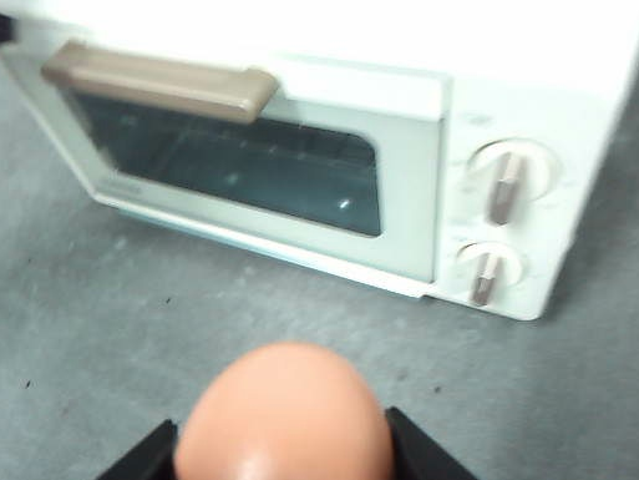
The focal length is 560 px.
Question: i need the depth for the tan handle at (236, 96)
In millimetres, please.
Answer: I'd estimate 262 millimetres.

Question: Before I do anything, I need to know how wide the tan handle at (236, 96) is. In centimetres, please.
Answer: Something like 2.4 centimetres.

